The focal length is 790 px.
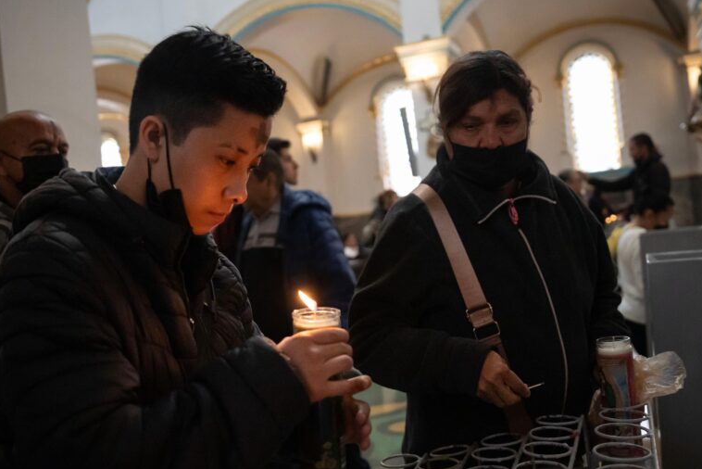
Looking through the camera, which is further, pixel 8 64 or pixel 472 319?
pixel 8 64

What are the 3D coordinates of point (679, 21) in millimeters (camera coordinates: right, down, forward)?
(6445, -4173, 15970)

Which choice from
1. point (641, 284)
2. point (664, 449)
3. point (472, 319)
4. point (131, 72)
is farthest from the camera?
point (131, 72)

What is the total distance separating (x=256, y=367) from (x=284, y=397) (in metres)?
0.06

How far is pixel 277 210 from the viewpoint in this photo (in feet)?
13.6

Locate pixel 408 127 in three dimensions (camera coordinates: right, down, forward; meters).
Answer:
(0.21, -0.39, 2.92)

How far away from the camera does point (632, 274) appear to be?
508 cm

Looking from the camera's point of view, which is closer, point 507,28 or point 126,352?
point 126,352

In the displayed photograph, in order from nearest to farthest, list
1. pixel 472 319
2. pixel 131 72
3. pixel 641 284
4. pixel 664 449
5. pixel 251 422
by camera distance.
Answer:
pixel 251 422 < pixel 472 319 < pixel 664 449 < pixel 641 284 < pixel 131 72

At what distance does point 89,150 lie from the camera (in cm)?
416

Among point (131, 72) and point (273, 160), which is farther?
point (131, 72)

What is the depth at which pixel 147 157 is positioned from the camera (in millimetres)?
1280

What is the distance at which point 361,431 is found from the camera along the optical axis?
5.00 ft

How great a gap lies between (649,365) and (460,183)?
69 cm

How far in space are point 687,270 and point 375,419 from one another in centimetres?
366

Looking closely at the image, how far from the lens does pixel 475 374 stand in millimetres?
1910

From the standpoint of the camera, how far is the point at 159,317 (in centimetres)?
125

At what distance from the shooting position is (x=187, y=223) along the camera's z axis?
4.19 feet

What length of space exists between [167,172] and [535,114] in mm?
16431

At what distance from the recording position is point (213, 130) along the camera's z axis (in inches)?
49.6

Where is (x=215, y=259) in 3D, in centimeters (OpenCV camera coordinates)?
(-24, 4, 138)

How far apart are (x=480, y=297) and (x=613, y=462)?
0.66 m

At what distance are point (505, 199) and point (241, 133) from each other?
3.71ft
